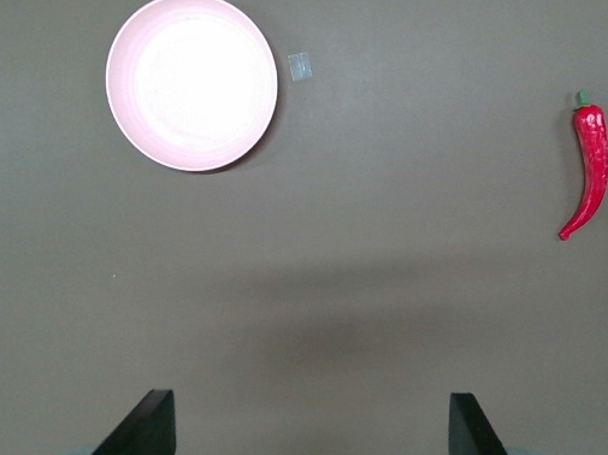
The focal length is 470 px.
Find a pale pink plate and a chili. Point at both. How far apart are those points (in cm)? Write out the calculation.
Pale pink plate: pixel (192, 81), depth ~ 54.5 cm
Chili: pixel (589, 170), depth ~ 54.8 cm
Difference in the image plane ~ 47.9 cm
Depth difference = 54.8 - 54.5 = 0.3 cm
Total distance = sqrt(difference in the image plane**2 + depth difference**2) = sqrt(47.9**2 + 0.3**2) = 47.9 cm
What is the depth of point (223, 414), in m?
0.608
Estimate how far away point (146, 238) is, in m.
0.578
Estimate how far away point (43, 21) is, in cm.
54.6
